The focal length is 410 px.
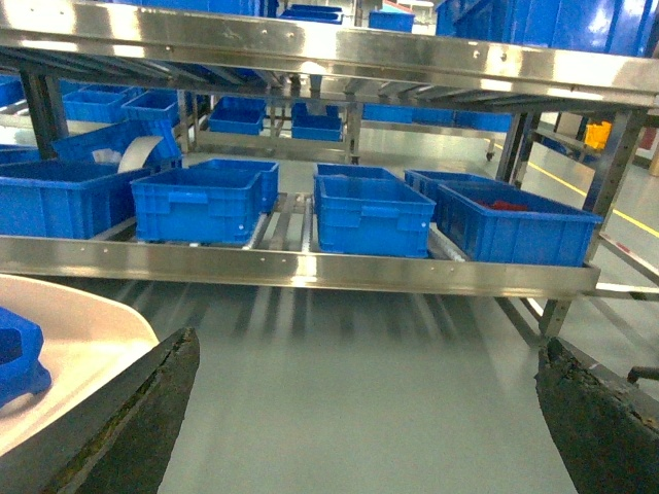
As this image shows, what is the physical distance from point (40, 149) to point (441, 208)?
155.5cm

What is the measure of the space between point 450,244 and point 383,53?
0.767 metres

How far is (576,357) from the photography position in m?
0.088

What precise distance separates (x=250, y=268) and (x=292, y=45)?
56.8cm

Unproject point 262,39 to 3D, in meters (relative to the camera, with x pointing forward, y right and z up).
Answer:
(0.809, -0.148, 0.426)

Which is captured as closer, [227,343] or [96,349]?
[96,349]

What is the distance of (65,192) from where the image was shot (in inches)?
42.27

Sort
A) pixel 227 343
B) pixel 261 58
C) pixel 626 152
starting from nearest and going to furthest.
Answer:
pixel 261 58, pixel 626 152, pixel 227 343

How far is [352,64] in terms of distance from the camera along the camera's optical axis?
2.753ft

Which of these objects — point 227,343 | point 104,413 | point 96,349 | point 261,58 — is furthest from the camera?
point 227,343

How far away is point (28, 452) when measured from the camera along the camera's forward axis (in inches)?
2.45

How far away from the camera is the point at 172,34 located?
80.3 cm

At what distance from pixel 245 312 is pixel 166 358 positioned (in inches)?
60.67

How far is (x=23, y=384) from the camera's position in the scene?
0.239 meters

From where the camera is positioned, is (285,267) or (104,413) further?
(285,267)

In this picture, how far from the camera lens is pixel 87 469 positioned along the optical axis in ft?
0.204

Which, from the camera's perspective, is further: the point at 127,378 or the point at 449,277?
the point at 449,277

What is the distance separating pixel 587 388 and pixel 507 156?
1.896m

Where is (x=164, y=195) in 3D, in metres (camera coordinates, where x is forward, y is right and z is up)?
(1.122, -0.472, 0.165)

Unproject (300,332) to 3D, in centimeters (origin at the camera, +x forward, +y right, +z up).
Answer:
(150.2, -13.5, -28.2)

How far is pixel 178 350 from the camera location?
9.0 centimetres

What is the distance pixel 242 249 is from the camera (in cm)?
110.8

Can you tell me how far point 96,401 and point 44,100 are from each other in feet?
6.390
